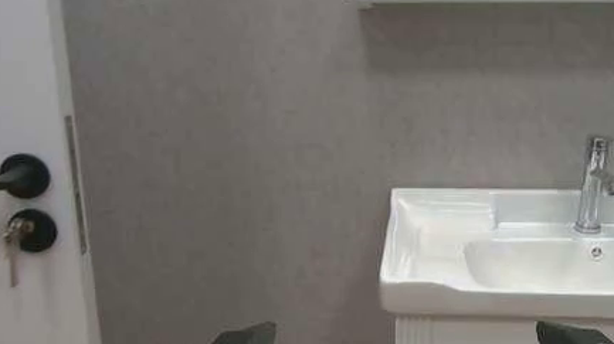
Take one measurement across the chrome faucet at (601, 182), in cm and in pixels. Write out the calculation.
Real size ≈ 18.9 cm
Edges: (594, 233), (608, 138)
Apparent size = √((608 - 594)² + (233 - 138)²) = 96 px
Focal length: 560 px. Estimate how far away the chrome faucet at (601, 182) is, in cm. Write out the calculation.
Depth = focal length × real size / apparent size = 560 × 18.9 / 96 = 110.2 cm
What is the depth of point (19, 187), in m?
0.613
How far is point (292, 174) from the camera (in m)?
1.178
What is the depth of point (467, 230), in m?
1.103
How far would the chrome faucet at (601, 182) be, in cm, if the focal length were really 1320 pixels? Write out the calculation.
Depth = focal length × real size / apparent size = 1320 × 18.9 / 96 = 259.9 cm
